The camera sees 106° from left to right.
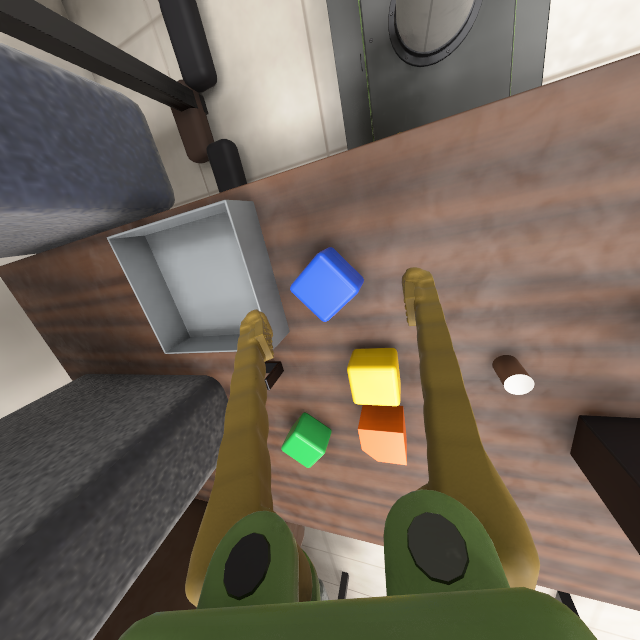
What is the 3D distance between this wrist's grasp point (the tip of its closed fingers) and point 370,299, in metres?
0.139

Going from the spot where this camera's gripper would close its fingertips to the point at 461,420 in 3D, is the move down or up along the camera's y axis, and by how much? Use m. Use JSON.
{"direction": "down", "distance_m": 0.036}

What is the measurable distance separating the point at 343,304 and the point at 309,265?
5.6 centimetres

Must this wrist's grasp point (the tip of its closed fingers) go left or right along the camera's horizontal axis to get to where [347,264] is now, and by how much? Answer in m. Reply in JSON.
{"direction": "right", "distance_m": 0.022}

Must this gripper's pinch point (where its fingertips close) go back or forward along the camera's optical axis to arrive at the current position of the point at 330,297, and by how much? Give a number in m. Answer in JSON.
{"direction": "forward", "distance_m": 0.088}

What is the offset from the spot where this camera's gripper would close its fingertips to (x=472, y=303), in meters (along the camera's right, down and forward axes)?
(0.161, -0.008, 0.094)

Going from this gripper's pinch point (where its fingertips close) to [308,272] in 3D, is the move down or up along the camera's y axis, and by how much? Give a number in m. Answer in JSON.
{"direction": "up", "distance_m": 0.040}

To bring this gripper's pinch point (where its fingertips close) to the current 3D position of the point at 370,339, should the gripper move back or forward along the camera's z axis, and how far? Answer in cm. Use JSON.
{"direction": "forward", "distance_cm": 15.0}

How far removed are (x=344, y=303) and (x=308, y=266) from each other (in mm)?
56

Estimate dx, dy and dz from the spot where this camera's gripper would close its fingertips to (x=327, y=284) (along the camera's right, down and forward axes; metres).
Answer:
(-0.002, -0.027, 0.083)

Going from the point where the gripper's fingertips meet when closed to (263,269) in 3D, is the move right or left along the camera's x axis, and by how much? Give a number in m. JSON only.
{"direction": "left", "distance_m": 0.081}

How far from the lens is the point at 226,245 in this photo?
327 mm

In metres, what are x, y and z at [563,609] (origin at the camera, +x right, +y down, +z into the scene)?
(0.025, 0.030, 0.025)

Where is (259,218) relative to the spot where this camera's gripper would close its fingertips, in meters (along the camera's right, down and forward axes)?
(-0.086, -0.117, 0.128)

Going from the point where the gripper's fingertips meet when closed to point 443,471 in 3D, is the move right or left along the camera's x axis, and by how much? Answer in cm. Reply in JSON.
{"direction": "right", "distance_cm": 1.7}

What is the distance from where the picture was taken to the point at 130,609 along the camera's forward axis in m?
0.504

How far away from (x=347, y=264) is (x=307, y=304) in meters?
0.066

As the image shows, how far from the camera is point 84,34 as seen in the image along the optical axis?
1.991ft

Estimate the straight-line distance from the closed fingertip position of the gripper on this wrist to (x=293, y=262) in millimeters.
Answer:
159

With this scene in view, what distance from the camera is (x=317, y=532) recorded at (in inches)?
83.12
